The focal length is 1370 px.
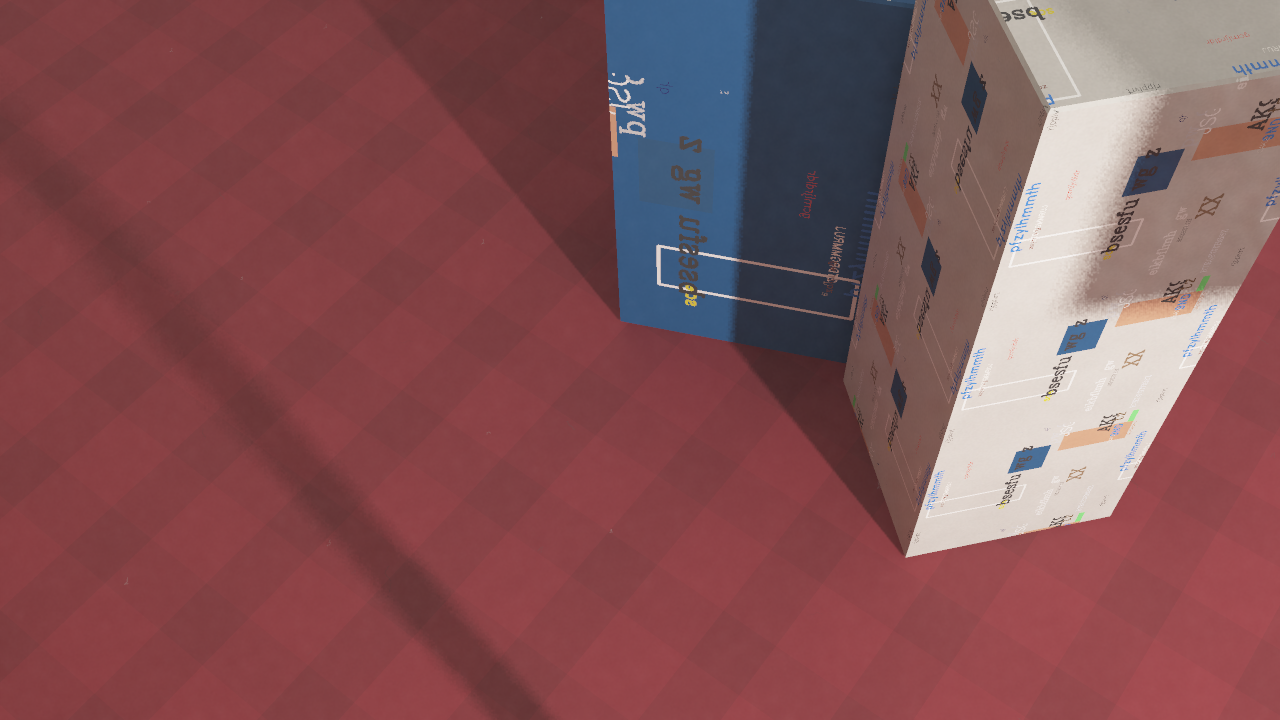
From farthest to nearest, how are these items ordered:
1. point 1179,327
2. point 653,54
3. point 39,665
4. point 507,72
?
1. point 507,72
2. point 39,665
3. point 653,54
4. point 1179,327

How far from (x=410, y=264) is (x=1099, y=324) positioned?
264mm

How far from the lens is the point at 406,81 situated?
0.569 metres

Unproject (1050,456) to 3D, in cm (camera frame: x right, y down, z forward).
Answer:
(12.1, 2.8, 40.4)

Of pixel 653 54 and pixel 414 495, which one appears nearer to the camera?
pixel 653 54

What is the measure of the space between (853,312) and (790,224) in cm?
4.6

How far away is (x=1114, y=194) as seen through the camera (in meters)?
0.303

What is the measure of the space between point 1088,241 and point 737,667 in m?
0.178

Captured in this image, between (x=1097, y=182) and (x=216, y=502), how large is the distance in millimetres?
303

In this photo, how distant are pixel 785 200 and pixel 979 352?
0.098m

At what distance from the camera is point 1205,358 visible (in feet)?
1.590

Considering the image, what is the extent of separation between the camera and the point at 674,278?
1.537 feet

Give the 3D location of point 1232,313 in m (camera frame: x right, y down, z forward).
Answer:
(0.214, -0.017, 0.495)

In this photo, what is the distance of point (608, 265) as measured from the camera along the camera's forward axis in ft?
1.682

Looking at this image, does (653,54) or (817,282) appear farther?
(817,282)

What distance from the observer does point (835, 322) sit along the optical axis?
1.532 ft

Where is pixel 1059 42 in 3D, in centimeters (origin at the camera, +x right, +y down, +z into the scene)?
(8.7, -6.6, 28.6)

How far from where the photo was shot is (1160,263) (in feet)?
1.083

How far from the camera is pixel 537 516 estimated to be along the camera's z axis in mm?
454

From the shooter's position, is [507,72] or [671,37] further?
[507,72]

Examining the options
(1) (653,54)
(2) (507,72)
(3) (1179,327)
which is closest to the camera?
(3) (1179,327)

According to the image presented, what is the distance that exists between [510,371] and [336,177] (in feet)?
0.388

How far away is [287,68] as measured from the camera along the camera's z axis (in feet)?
1.885
